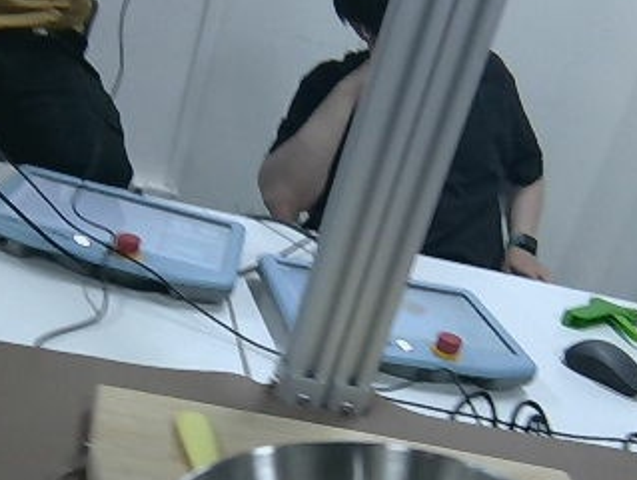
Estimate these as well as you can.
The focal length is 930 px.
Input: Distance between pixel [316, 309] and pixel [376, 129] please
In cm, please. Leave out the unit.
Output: 12.5
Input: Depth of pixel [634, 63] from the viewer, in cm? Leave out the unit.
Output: 276.4
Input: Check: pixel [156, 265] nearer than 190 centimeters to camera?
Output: yes
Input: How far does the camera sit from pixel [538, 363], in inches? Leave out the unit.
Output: 45.6
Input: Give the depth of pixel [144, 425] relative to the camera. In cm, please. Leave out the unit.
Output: 53.3
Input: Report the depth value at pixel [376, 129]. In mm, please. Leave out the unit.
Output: 582
